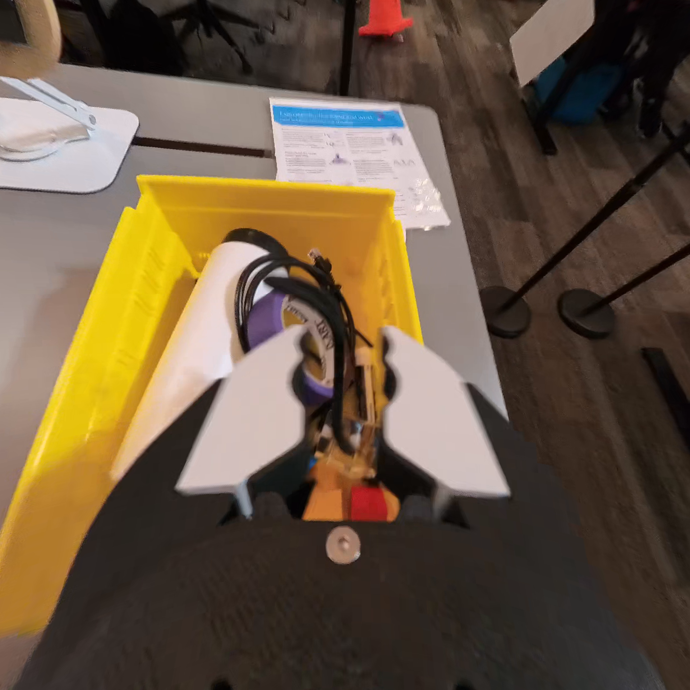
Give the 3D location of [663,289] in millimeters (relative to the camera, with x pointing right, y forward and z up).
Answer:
(1539, 1398, 268)

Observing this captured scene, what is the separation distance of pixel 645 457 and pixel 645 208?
145.4 cm

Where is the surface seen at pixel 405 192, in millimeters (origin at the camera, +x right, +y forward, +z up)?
(85, 407, 215)

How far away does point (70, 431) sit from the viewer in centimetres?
16.2

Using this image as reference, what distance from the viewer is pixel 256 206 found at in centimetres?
25.6

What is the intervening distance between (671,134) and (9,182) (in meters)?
3.335

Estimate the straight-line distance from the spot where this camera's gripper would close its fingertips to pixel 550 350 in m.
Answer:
1.347

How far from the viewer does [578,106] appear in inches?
72.27

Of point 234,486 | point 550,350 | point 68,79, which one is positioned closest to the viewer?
point 234,486

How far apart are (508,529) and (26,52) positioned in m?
0.420

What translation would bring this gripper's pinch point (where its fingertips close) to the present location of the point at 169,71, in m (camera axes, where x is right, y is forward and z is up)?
(-0.987, 1.480, 1.527)

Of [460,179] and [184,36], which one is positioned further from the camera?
[184,36]

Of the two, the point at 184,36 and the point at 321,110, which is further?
the point at 184,36

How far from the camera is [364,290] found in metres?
0.321

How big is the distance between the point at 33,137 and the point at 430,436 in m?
0.578

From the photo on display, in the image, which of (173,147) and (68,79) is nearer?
(173,147)

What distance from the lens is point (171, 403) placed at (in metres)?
0.178

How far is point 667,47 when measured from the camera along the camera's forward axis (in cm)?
157.5

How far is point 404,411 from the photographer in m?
0.084

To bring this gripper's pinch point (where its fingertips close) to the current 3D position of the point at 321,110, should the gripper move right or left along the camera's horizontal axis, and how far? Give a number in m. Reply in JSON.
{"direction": "left", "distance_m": 0.038}

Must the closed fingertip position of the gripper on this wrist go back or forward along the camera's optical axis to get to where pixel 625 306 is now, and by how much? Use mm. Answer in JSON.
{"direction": "forward", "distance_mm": 1185}

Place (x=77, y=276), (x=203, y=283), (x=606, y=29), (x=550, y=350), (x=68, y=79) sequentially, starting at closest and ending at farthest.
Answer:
(x=203, y=283), (x=77, y=276), (x=68, y=79), (x=550, y=350), (x=606, y=29)

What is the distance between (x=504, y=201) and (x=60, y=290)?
6.011 feet

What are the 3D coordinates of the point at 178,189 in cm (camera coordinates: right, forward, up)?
(-13.7, 23.7, 12.7)

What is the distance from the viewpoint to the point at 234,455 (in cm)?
7.0

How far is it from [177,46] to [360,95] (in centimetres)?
105.4

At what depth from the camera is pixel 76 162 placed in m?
0.364
